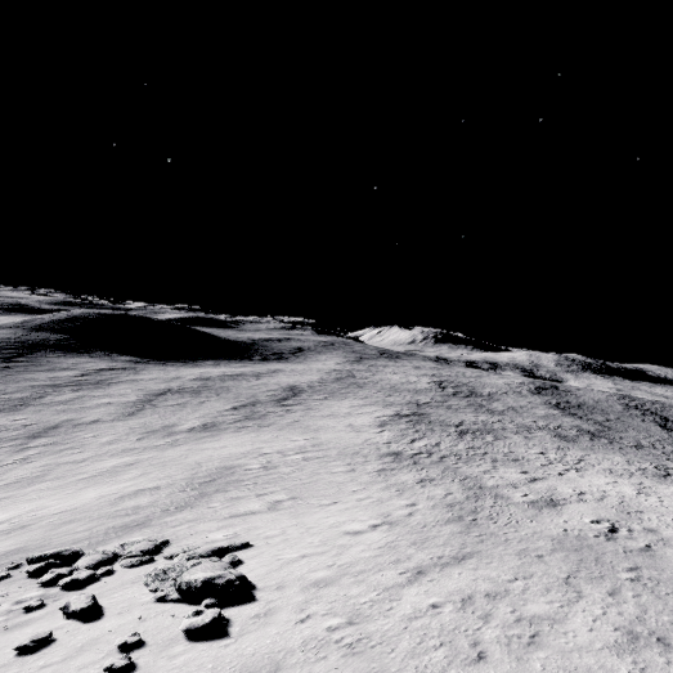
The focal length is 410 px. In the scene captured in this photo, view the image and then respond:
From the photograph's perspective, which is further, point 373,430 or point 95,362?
point 95,362

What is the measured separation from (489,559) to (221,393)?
53634mm

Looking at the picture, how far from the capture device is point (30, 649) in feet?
34.6

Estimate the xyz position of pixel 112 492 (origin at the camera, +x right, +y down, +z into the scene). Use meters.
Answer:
(-13.69, 9.71, 26.82)

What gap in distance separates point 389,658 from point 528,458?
29.0m

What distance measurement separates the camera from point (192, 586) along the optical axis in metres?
12.0

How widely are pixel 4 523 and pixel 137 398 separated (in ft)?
119

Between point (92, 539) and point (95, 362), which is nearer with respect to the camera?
point (92, 539)

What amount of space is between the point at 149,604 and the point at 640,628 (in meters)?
12.5

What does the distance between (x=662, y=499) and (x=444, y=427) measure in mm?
24739

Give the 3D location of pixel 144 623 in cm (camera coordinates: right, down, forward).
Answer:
(-479, 730, 1101)

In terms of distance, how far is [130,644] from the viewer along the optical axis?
9931 mm

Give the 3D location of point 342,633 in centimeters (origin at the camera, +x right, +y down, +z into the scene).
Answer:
(19, 673, 946)

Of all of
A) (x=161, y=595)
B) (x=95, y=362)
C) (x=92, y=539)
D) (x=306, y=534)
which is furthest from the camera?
(x=95, y=362)

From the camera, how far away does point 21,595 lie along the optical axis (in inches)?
552

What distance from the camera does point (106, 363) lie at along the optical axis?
82.6 metres

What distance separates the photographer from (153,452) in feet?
119

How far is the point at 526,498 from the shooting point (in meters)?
21.1

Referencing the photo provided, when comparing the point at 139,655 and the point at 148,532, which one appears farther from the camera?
the point at 148,532

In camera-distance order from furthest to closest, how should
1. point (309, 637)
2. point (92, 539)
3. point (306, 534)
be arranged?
point (92, 539) > point (306, 534) > point (309, 637)

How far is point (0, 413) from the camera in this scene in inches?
2019

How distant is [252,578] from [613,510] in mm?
17174

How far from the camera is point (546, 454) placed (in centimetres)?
3531
